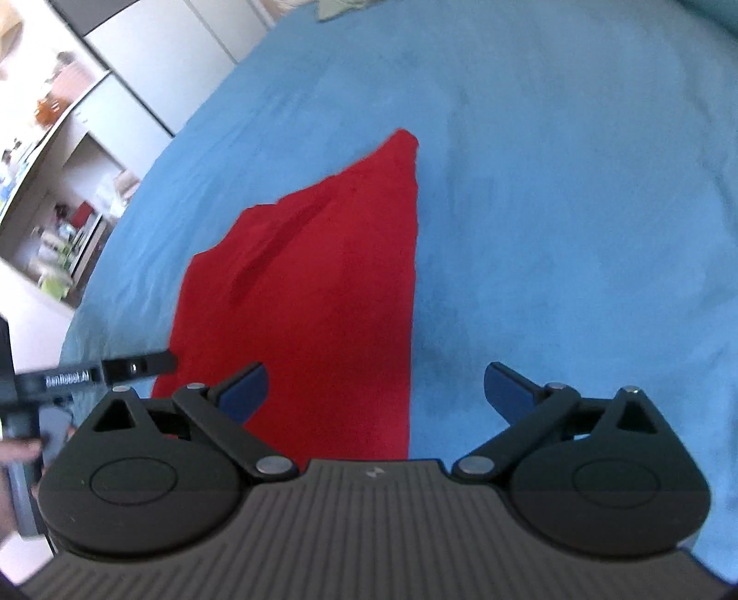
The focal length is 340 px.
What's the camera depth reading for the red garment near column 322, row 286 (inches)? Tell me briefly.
Depth: 9.0 inches.
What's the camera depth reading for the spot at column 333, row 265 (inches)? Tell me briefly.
Depth: 9.2 inches.
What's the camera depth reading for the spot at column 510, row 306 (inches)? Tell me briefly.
Depth: 7.6 inches.
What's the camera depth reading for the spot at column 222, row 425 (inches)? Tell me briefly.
Depth: 2.8 inches.
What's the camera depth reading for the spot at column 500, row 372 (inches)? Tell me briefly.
Depth: 4.6 inches.
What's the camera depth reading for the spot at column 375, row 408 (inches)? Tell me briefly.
Depth: 7.2 inches.
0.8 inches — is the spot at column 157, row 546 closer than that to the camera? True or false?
False.
